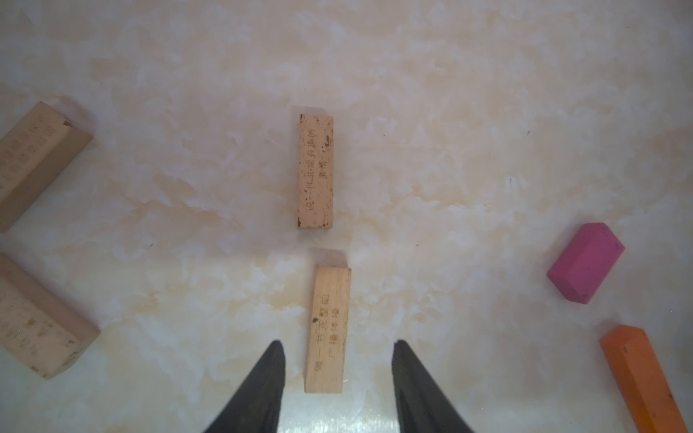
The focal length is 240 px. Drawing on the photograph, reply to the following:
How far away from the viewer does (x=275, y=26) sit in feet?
0.618

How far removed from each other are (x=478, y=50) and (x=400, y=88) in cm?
8.5

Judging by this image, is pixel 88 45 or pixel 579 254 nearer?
pixel 88 45

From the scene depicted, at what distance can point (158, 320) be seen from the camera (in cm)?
15.7

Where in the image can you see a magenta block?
(584, 261)

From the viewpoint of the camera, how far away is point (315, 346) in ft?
0.522

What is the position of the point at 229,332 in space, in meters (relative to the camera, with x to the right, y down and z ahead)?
(-0.074, 0.074, 0.163)

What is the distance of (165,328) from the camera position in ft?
0.514

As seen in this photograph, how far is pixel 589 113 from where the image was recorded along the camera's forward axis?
229 mm

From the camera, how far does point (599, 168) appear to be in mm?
225

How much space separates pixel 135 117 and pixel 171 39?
6.0 cm

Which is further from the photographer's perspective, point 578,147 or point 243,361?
point 578,147

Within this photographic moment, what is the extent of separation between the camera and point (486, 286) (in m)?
0.195

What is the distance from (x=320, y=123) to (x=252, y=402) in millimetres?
154

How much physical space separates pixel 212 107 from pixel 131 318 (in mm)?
142

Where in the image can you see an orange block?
(644, 379)

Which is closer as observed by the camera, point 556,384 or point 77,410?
point 77,410

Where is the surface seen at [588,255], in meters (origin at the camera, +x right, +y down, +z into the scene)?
(0.199, 0.030, 0.193)

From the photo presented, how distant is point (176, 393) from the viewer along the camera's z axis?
15.4 cm
